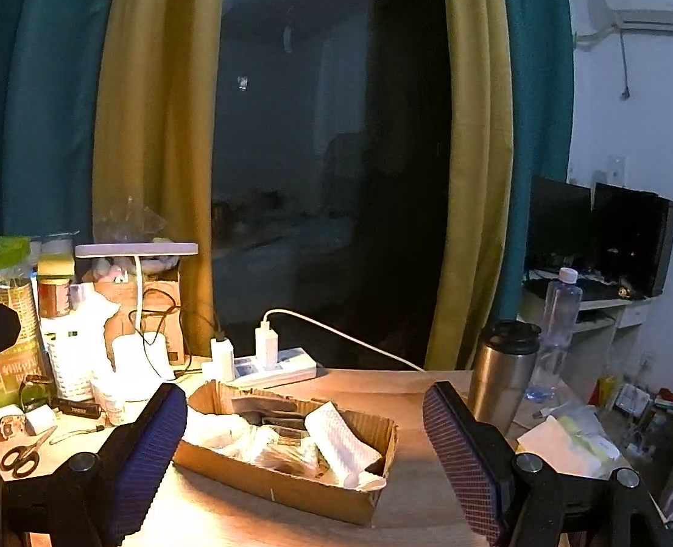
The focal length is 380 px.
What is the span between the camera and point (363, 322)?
1.161 meters

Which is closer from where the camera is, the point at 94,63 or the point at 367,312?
the point at 94,63

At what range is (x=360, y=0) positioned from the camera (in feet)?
3.312

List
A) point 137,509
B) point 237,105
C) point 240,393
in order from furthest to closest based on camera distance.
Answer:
point 237,105 > point 240,393 > point 137,509

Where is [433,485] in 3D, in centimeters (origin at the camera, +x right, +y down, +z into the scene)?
(12.5, 26.0, 40.1)

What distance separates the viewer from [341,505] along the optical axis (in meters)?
0.332

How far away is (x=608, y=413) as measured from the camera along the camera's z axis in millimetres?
1523

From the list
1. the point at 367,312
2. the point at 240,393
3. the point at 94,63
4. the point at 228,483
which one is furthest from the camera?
the point at 367,312

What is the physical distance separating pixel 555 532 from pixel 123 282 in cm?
62.5

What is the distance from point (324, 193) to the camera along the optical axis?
106.7cm

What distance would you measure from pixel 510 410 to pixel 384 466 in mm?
205

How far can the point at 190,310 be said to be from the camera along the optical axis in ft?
2.312

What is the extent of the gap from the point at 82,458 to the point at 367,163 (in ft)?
3.624

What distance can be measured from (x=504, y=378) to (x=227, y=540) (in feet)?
1.256

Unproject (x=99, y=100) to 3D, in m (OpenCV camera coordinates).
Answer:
(-0.453, -0.346, 0.567)

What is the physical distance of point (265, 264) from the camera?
1032 mm

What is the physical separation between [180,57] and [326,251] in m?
0.667

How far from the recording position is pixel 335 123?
41.17 inches

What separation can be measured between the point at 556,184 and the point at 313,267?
1.112 meters

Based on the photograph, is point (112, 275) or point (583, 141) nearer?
point (112, 275)

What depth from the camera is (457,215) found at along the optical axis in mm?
993

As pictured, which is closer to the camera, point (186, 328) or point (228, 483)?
point (228, 483)

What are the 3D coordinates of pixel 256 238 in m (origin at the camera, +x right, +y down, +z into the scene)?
(-0.220, -0.097, 1.013)
